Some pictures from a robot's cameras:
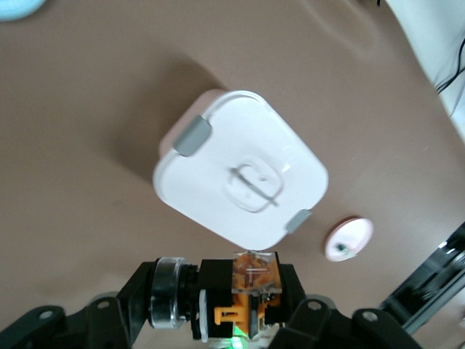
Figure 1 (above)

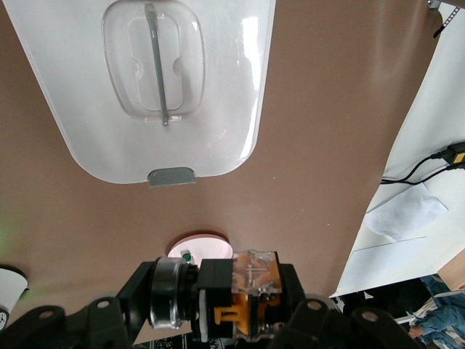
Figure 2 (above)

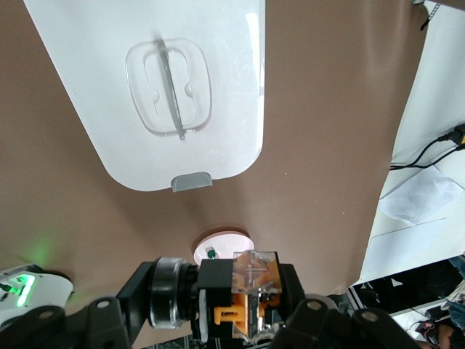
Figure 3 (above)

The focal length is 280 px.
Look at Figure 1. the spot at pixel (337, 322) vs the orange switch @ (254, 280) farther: the orange switch @ (254, 280)
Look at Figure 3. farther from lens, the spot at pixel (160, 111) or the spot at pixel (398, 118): the spot at pixel (398, 118)
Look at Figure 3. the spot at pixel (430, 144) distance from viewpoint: 749 millimeters
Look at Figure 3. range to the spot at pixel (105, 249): 754 millimeters
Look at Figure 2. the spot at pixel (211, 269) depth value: 139 millimeters
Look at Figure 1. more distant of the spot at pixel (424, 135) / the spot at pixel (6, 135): the spot at pixel (424, 135)
